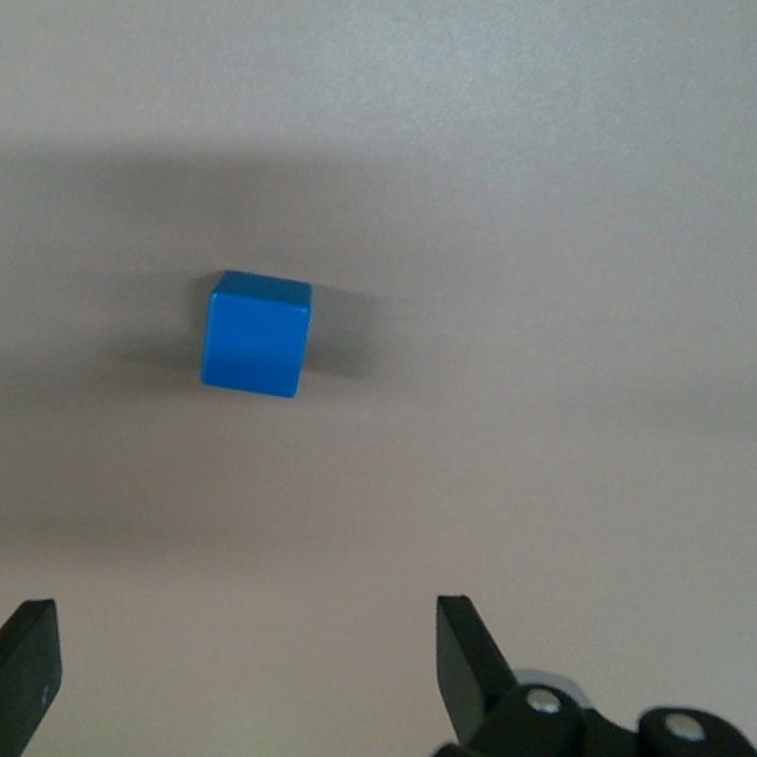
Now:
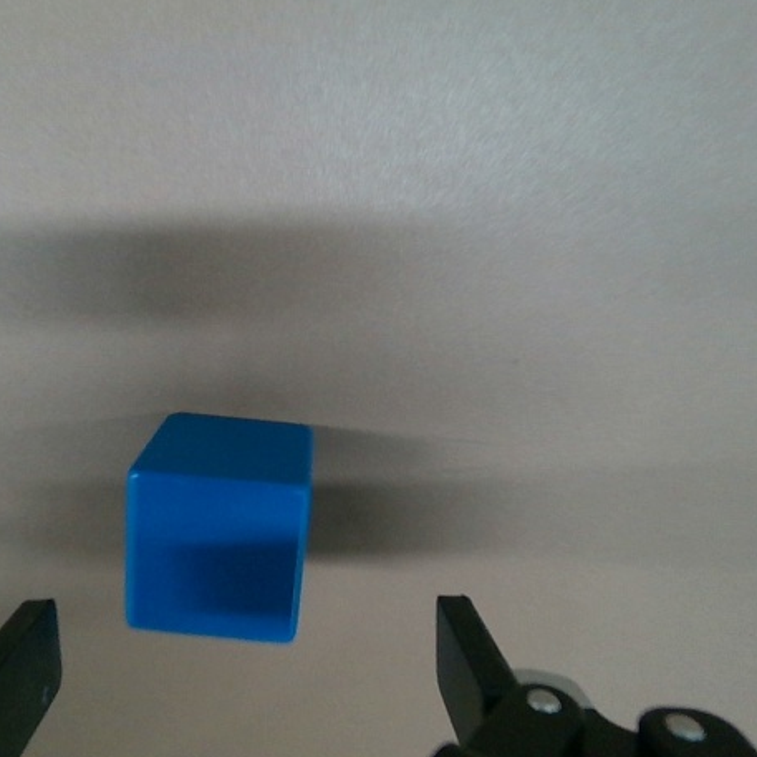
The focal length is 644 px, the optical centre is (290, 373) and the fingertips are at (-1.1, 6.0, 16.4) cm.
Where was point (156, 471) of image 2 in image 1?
[227, 293]
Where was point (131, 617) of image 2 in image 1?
[204, 376]
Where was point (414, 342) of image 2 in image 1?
[382, 235]
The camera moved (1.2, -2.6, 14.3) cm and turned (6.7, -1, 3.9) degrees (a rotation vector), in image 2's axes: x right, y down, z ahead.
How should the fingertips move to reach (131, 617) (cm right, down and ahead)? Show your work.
In image 1: (204, 376)
Lens distortion: small
With the camera's turn undone = (204, 376) rotated by (-6.7, 1, -3.9) degrees = (218, 457)
Disparity in y = 457 - 617 = -160 px
Pixels from centre = 457 - 373 = 84 px
Depth = (focal length * move down - pixels from centre * move ahead) / disparity = (644 * (-2.6) - 84 * 14.3) / (-160) = (-1674.4 - 1201.2) / (-160) = -2875.6 / (-160) = 18.0 cm
Right of the camera = (x - centre x) * depth / focal length = (131 - 290) * 18.0 / 644 = -4.4 cm
Down from the camera = (y - centre y) * depth / focal length = (617 - 373) * 18.0 / 644 = 6.8 cm
From the fingertips = (right, down, depth) - fingertips = (-4.4, 6.8, 18.0) - (-1.1, 6.0, 16.4) = (-3.3, 0.8, 1.6) cm
Between the fingers? maybe
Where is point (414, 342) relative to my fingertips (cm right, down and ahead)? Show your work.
In image 1: (382, 235)
Lens distortion: small, but there's too little parallax to triangulate reliably
Estimated depth ~ 20.9 cm
Right of the camera = (x - centre x) * depth / focal length = (414 - 290) * 20.9 / 644 = 4.0 cm
Down from the camera = (y - centre y) * depth / focal length = (342 - 373) * 20.9 / 644 = -1.0 cm
From the fingertips = (right, down, depth) - fingertips = (4.0, -1.0, 20.9) - (-1.1, 6.0, 16.4) = (5.1, -7.0, 4.5) cm
Between the fingers? no
